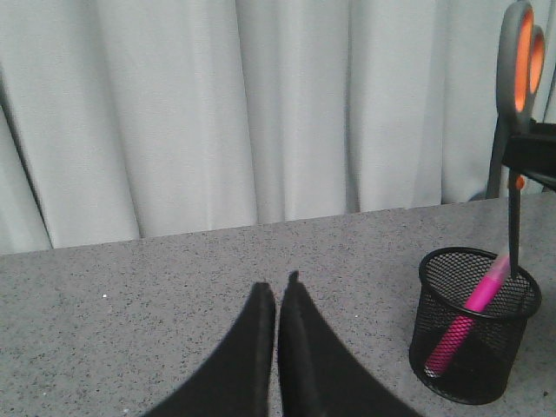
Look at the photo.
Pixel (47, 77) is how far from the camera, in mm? Around 453 mm.
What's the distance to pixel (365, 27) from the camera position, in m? Estimated at 0.520 m.
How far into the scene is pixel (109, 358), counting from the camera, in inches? Roughly 15.5 in.
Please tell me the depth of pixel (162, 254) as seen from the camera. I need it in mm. Around 535 mm.
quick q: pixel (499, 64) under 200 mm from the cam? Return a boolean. False
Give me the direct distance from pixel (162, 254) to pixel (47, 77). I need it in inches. Close to 9.3 in.
